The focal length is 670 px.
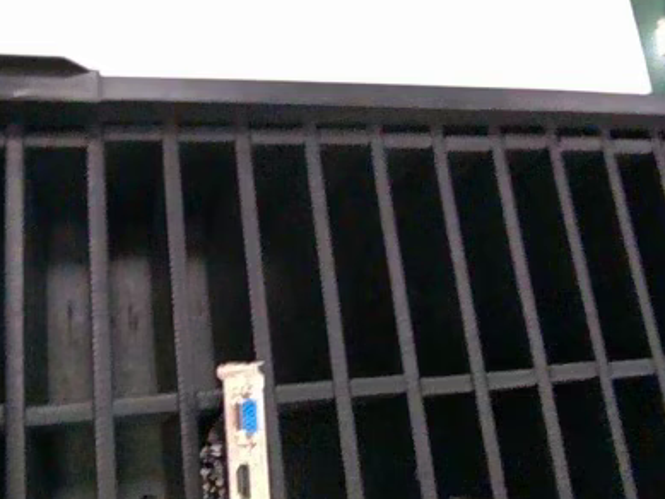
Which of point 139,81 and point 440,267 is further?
point 440,267

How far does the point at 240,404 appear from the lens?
316mm

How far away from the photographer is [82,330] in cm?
42.4

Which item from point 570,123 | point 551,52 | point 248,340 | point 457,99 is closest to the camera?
point 248,340

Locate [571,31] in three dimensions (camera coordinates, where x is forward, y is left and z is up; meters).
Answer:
(0.644, -0.218, 0.200)

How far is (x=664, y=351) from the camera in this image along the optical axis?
0.44 m

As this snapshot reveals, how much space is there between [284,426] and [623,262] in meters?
0.24

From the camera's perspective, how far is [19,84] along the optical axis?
304 millimetres

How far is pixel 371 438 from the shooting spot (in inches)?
15.50

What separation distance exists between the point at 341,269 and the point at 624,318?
17.4cm

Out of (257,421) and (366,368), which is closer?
(257,421)

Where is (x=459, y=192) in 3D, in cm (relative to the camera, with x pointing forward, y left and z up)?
(44.9, -8.1, 3.7)

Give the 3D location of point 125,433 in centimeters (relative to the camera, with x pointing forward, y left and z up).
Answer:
(41.9, 13.4, -11.9)

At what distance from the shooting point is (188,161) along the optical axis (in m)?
0.37

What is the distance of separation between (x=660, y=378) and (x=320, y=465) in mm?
204

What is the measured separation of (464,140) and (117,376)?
0.26 meters

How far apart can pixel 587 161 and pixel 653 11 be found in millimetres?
1580

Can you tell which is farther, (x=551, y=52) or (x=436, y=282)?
(x=551, y=52)

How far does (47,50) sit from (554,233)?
37.5cm

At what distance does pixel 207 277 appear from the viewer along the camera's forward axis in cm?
45.8

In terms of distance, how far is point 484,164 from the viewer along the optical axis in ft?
1.38

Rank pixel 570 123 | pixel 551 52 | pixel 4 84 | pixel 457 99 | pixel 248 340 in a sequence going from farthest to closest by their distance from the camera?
pixel 551 52, pixel 570 123, pixel 457 99, pixel 248 340, pixel 4 84

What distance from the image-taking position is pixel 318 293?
1.188 feet
